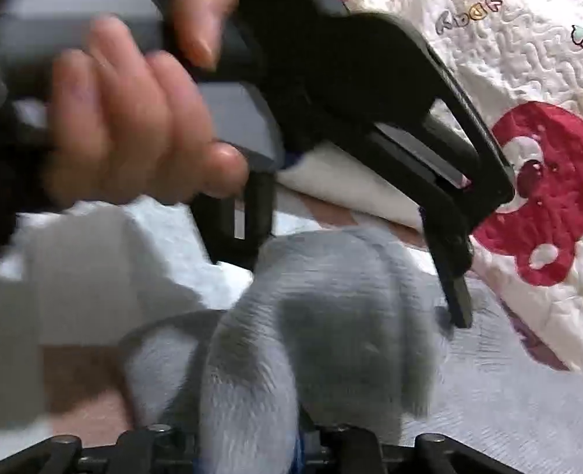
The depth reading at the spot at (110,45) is 11.3 centimetres.
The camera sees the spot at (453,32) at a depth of 54.2 centimetres.
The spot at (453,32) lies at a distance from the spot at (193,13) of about 54.1 centimetres.
